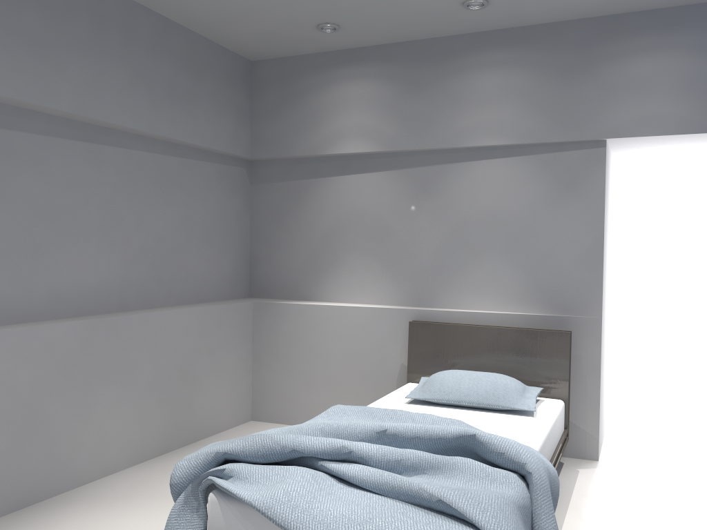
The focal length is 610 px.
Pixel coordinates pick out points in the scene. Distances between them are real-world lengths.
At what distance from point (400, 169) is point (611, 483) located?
239 centimetres

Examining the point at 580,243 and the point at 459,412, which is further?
the point at 580,243

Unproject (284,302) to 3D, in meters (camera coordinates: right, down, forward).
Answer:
(-0.51, 0.28, 4.54)

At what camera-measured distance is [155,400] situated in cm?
376

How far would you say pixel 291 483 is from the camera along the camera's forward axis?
6.81 ft

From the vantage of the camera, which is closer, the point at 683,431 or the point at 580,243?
the point at 580,243

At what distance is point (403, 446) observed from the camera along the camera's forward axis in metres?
2.49

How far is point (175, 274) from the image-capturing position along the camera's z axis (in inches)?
164

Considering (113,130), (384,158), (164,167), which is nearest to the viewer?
(113,130)

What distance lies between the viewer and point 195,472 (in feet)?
7.60

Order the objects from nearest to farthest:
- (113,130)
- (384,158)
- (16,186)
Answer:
1. (16,186)
2. (113,130)
3. (384,158)

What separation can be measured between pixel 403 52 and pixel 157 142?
5.84 ft

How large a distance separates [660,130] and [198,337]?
316 cm

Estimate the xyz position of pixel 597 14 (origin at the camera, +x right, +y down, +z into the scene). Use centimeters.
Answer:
(148, -152, 372)

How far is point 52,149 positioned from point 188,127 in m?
1.00

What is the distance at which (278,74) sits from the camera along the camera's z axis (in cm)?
465

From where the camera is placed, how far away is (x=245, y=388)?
454 cm

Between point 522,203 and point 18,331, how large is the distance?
3.00 m

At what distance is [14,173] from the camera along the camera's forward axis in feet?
10.1

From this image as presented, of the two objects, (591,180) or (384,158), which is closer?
(591,180)

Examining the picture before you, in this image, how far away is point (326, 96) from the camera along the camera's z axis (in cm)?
450

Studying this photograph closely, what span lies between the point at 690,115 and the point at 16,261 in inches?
149

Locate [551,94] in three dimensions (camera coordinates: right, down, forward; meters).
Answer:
(1.25, -1.07, 3.87)
